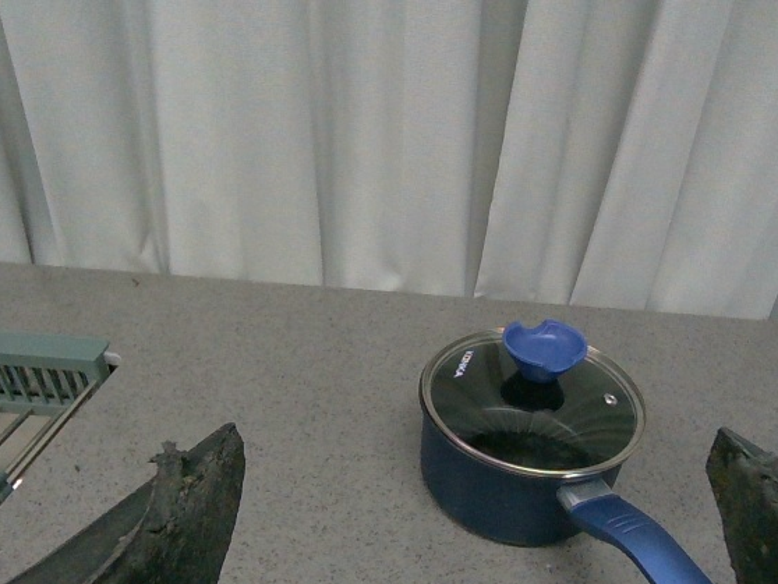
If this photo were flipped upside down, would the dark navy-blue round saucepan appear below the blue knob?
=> no
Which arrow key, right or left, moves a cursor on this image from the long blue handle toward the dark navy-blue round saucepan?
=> left
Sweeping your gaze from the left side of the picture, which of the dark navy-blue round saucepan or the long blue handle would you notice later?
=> the long blue handle
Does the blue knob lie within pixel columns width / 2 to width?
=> yes
